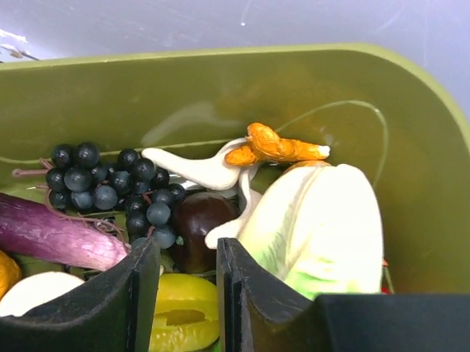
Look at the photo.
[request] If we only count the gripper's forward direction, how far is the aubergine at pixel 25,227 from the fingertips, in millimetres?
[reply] About 76 mm
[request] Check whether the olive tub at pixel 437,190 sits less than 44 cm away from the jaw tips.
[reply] Yep
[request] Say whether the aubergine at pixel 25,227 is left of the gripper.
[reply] Yep
